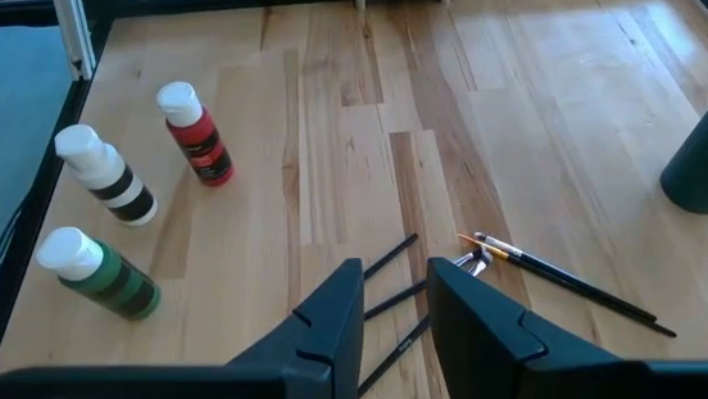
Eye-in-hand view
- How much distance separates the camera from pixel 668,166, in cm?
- around 35.5 cm
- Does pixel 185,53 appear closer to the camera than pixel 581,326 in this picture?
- no
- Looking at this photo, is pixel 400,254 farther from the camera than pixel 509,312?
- yes
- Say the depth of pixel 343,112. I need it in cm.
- around 42.4 cm
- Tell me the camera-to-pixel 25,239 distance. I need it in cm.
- around 36.0 cm
